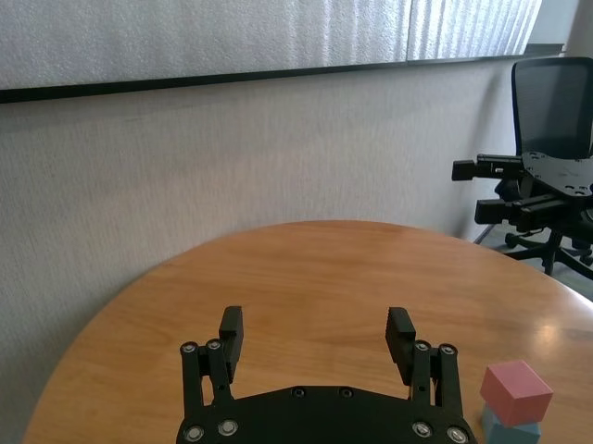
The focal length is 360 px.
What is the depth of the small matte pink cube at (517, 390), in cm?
25.9
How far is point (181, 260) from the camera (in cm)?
53.5
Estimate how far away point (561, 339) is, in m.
0.375
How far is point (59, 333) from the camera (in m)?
0.448
